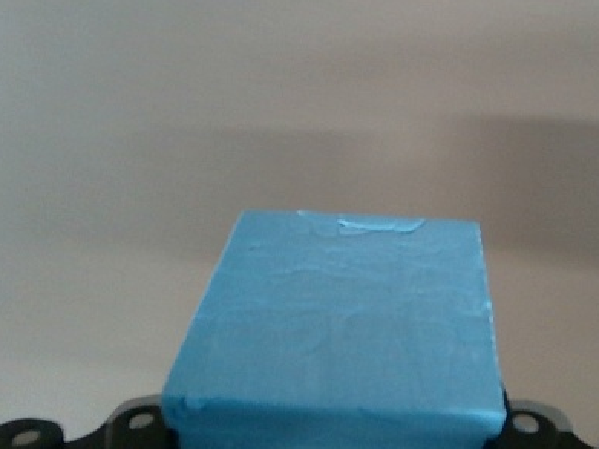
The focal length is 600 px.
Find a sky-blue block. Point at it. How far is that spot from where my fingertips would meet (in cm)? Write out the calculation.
Where the fingertips would meet: at (350, 389), depth ≈ 16.4 cm
Sky-blue block: at (333, 386), depth ≈ 11.1 cm
Ahead = object depth - fingertip depth = 11.1 - 16.4 = -5.3 cm
Right of the fingertips ≈ 0.0 cm
Down from the fingertips ≈ -2.0 cm
Straight-line distance = √(ahead² + right² + down²) = √((-5.3)² + 0.0² + (-2.0)²) = 5.7 cm
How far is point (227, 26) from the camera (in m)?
0.237
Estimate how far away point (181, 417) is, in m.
0.108
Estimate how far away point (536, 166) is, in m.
0.237
